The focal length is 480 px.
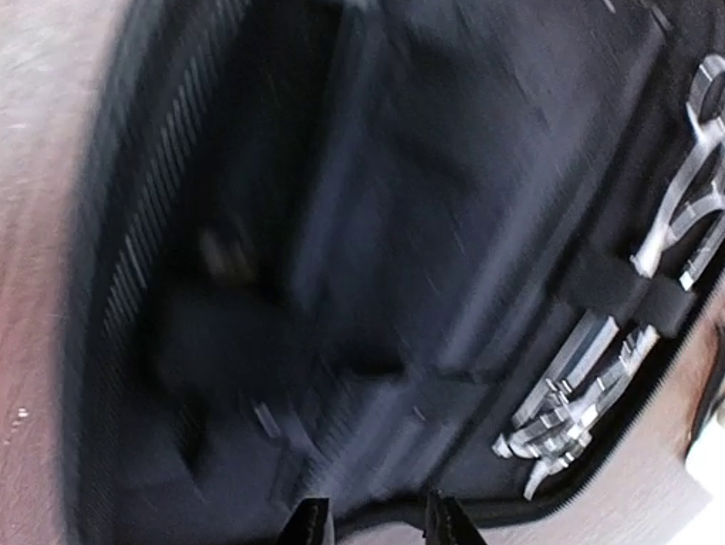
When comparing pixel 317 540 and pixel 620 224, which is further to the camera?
pixel 620 224

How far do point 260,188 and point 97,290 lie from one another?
4.4cm

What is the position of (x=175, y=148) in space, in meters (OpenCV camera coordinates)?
(-0.037, -0.024, 0.088)

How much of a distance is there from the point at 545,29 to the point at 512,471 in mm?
151

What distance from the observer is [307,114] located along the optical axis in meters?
0.092

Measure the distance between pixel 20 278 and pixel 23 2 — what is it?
0.200 feet

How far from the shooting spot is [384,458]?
0.138m

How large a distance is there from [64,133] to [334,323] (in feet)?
0.246

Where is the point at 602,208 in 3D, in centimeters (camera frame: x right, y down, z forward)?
(6.7, -1.8, 12.3)

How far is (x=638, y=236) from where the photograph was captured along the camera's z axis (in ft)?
0.438

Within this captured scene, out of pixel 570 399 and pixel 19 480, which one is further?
pixel 570 399

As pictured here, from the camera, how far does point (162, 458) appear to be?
0.119m

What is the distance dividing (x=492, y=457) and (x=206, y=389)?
102mm

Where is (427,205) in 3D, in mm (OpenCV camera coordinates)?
(15, -15, 109)

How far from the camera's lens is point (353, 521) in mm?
147

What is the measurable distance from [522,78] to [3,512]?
0.690 feet

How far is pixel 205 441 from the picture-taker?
0.120 meters

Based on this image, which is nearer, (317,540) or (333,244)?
(317,540)

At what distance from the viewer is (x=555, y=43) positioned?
9.7 cm

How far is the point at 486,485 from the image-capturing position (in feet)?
0.549

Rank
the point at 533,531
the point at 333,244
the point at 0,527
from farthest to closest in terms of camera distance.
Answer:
the point at 533,531 > the point at 0,527 > the point at 333,244

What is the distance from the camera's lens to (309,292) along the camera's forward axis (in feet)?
0.359

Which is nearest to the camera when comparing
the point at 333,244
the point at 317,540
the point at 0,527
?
the point at 317,540
